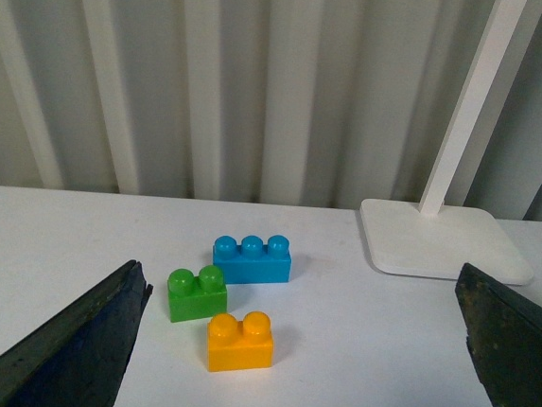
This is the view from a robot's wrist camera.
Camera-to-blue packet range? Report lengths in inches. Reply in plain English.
The camera can't see the blue packet from here.
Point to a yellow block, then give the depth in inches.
(240, 344), 14.4in
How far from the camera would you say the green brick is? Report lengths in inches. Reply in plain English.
Around 16.2in.
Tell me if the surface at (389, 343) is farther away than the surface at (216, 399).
Yep
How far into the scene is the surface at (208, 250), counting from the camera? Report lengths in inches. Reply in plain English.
Approximately 21.4in.
